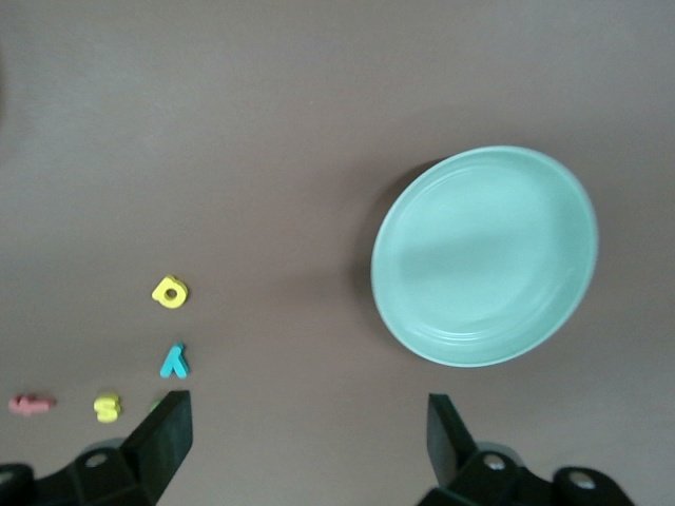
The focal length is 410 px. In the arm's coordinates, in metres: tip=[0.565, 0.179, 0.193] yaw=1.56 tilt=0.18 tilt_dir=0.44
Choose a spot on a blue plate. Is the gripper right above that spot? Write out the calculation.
Blue plate: at (486, 250)
Where the gripper would land: (307, 259)
Error right in the picture: about 0.161 m
Error up in the picture: about 0.004 m
Picture right, in the arm's axes = (cos(yaw), sin(yaw)) = (cos(1.56), sin(1.56)) = (0.011, 1.000)
Picture up, in the arm's axes = (-sin(yaw), cos(yaw)) = (-1.000, 0.011)
Move = error right * picture right + error up * picture up = 0.161 * (0.011, 1.000) + 0.004 * (-1.000, 0.011) = (-0.002, 0.161) m
New position = tip + move = (0.565, 0.179) + (-0.002, 0.161) = (0.563, 0.340) m
Distance to move = sqrt((-0.002)^2 + 0.161^2) = 0.161 m
Lined up (within 0.02 m)? 0.161 >= 0.02, so no
